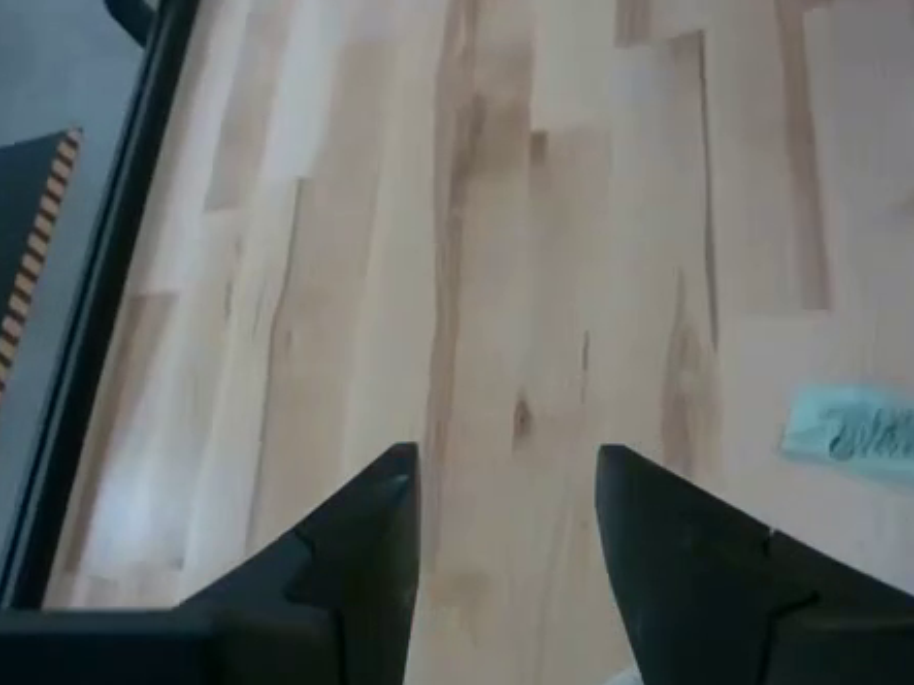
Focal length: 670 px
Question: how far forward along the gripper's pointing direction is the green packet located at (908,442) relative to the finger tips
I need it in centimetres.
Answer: About 11.6 cm.

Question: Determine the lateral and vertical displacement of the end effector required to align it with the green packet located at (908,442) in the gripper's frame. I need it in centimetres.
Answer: It's 15.3 cm to the right and 5.4 cm down in the gripper's frame.

